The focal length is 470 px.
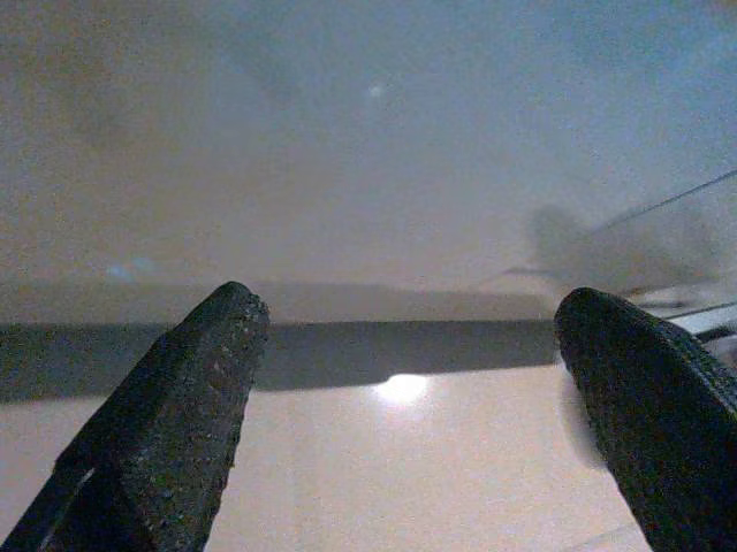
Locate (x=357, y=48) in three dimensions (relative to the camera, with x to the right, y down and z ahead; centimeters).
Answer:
(-0.5, -8.7, 17.9)

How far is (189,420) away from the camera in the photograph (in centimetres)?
6.9

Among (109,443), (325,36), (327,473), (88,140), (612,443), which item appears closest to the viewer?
(109,443)

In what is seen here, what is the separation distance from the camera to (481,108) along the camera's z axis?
0.732 ft

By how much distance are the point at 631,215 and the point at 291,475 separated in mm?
598

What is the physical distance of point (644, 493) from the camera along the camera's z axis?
72 mm

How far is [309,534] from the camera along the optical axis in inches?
27.97

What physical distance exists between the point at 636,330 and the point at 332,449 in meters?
0.754

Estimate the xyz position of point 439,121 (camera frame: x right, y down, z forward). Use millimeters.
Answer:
(34, -76, 230)

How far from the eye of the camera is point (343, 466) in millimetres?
772

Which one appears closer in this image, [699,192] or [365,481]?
[699,192]

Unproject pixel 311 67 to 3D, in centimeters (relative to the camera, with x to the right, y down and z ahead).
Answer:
(-2.3, -8.3, 18.6)

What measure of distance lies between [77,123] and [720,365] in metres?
0.235

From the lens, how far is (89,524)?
5.6 cm

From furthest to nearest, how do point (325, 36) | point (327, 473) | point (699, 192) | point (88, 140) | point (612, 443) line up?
point (327, 473) > point (699, 192) > point (88, 140) > point (325, 36) > point (612, 443)

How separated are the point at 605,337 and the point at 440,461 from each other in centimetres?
85.1

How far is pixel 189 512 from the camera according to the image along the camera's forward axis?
0.221 ft

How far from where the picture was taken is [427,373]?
0.913 metres

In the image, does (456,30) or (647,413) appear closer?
(647,413)

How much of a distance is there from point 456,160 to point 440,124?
41mm

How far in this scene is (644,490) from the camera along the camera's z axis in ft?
0.235

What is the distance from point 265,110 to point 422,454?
2.520 feet

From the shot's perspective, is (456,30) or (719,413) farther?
(456,30)
